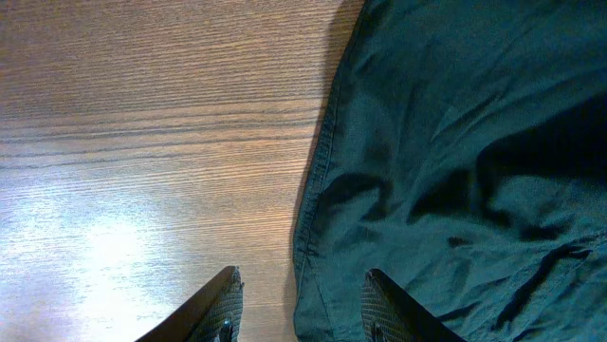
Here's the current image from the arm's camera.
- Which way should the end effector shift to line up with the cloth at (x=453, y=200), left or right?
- Should be right.
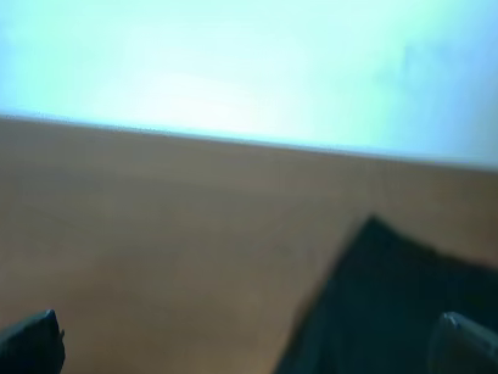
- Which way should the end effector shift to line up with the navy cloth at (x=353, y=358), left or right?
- Should be right.
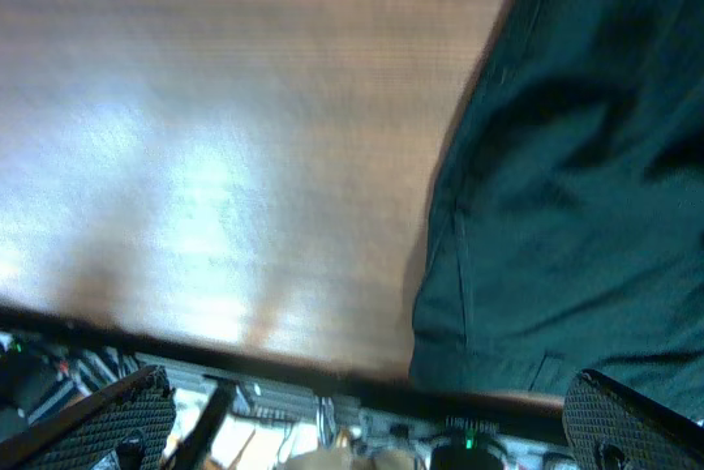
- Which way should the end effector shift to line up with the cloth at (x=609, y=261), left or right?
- Should be right.
